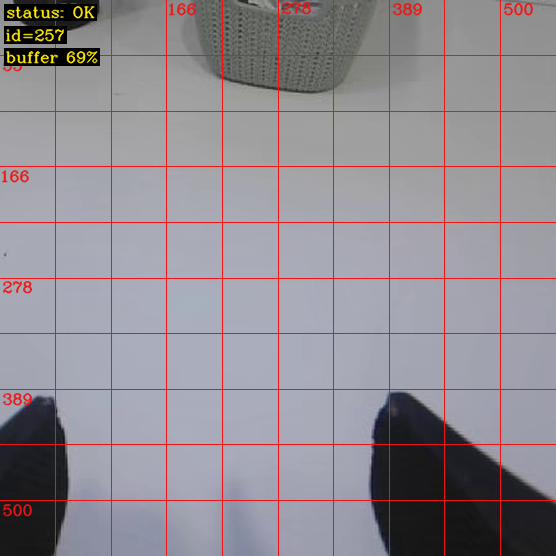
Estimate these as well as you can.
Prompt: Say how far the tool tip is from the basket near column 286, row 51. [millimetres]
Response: ~435 millimeters

